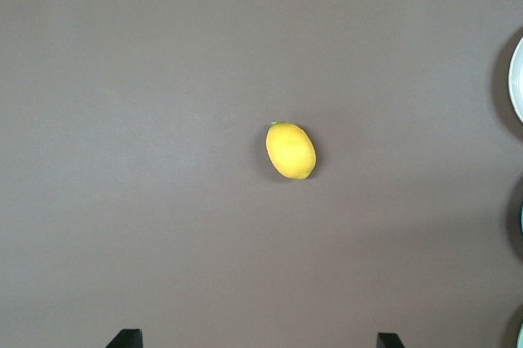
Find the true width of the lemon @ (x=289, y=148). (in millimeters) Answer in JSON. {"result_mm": 67}
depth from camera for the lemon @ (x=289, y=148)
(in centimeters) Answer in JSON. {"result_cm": 55.4}
